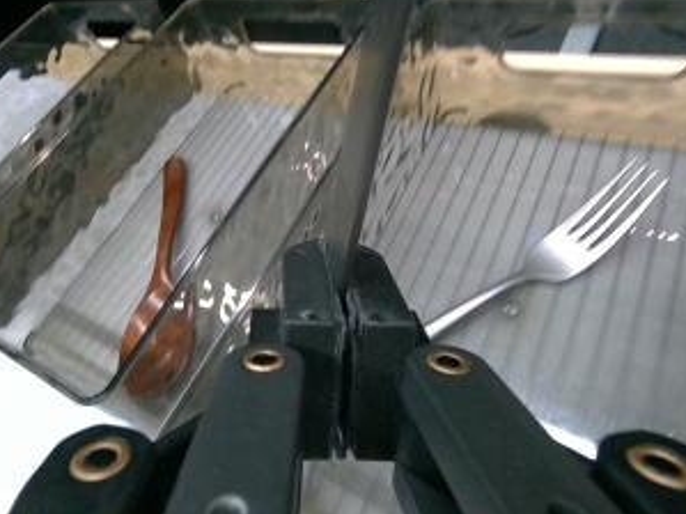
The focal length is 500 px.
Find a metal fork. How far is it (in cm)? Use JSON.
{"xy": [583, 244], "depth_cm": 23.3}
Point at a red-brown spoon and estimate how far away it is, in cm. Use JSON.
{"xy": [166, 313], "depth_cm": 19.1}
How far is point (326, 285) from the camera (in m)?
0.088
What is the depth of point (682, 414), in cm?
18.3
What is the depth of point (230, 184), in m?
0.336
